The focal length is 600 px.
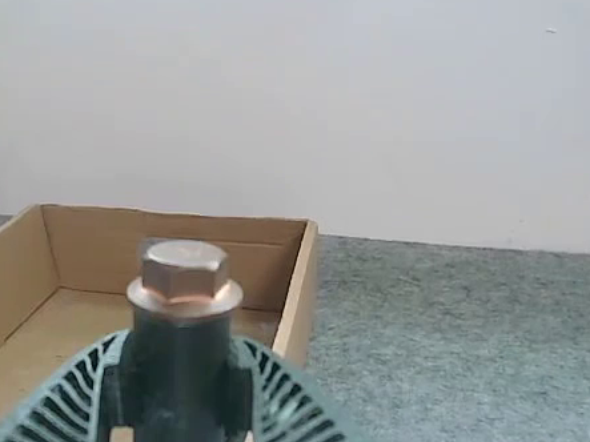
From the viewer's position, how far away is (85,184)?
1.634 ft

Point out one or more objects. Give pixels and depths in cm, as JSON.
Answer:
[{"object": "sleeve", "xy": [180, 417], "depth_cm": 10.8}, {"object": "sleeved bolt", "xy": [180, 317], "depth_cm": 9.9}]

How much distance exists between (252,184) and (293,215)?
0.132 ft

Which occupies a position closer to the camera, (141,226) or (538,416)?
(538,416)

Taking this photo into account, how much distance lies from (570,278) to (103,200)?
14.23 inches

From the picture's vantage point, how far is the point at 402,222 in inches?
18.05

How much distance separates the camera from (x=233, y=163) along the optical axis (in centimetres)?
46.2

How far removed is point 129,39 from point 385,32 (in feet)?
0.59

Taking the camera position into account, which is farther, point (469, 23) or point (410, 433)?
point (469, 23)

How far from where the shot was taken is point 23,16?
17.23 inches

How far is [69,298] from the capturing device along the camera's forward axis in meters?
0.40

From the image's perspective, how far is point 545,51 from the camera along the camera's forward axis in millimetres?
387

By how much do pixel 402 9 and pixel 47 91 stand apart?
10.76 inches

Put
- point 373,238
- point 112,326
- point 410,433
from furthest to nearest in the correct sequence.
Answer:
point 373,238 > point 112,326 > point 410,433

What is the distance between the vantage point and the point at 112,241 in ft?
1.30

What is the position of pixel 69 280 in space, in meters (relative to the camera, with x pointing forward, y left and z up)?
(0.412, 0.158, -0.042)

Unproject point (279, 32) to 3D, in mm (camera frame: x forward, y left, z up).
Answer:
(410, 11, 127)

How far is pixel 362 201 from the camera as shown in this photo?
458 mm
